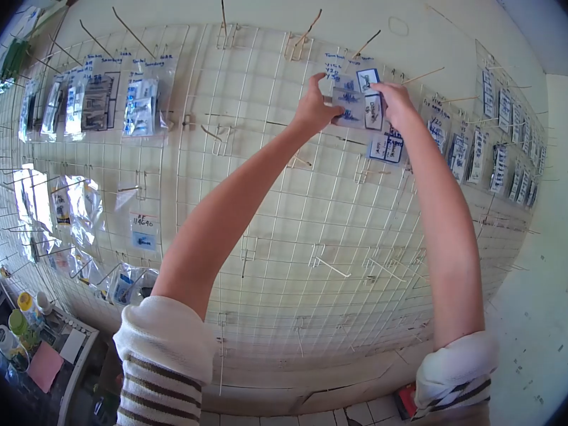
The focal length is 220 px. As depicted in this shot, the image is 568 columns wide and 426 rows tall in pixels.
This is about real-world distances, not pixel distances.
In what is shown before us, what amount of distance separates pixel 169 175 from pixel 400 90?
1.587 ft

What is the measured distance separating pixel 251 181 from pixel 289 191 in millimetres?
262

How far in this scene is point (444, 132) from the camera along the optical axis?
43.6cm

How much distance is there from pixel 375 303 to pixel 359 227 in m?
0.347

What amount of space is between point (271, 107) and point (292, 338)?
0.724 meters

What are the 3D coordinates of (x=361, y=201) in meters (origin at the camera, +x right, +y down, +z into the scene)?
(0.190, -0.027, 0.510)

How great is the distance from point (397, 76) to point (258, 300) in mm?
697

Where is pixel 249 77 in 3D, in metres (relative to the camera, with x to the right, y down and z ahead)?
(-0.072, -0.271, 0.374)

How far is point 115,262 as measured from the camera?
47.4 centimetres

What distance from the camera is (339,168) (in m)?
0.469

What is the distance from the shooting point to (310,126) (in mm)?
277

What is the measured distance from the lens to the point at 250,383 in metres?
0.818

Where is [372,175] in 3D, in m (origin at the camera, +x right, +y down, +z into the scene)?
(0.211, -0.089, 0.482)

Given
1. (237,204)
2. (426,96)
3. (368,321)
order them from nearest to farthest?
(237,204)
(426,96)
(368,321)

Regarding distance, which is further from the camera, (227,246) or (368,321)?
(368,321)

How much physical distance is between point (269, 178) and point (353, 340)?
32.49 inches

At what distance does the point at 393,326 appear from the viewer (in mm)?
766

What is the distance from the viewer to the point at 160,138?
38.3cm

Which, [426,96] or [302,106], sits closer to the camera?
[302,106]

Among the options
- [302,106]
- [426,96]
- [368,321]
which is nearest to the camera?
[302,106]

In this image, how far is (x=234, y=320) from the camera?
62.0cm

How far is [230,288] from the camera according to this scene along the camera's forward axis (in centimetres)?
55.8
